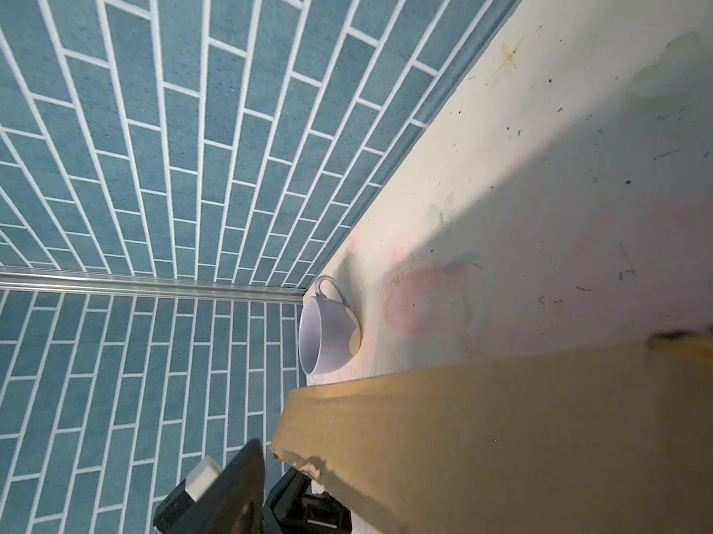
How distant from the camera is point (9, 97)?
339mm

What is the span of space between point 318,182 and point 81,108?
297 mm

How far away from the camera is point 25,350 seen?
0.588 meters

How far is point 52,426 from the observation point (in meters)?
0.558

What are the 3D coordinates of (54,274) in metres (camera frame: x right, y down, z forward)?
(-0.628, 0.015, 0.636)

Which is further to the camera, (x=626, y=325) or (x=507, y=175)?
(x=507, y=175)

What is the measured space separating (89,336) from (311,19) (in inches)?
28.13

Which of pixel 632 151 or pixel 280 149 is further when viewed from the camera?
pixel 280 149

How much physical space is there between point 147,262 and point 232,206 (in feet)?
0.925

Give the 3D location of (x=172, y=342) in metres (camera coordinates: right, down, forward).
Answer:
(-0.424, 0.162, 0.697)

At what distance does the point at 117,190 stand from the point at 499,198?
1.760 feet

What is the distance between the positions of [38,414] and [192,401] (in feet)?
0.819

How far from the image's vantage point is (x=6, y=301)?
1.990ft

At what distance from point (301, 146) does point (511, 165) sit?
282 mm

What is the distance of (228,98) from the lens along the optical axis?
36.6 cm

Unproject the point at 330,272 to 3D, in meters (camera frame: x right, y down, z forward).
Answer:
(-0.054, 0.012, 0.642)

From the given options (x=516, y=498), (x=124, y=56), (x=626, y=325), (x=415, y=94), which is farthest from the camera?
(x=415, y=94)

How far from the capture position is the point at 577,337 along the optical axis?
0.694 feet

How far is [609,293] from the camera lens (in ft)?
0.649

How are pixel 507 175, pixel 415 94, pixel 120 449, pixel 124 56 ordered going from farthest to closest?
pixel 120 449 > pixel 415 94 > pixel 124 56 > pixel 507 175

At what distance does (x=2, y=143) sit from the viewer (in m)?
0.383

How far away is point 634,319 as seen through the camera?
185mm
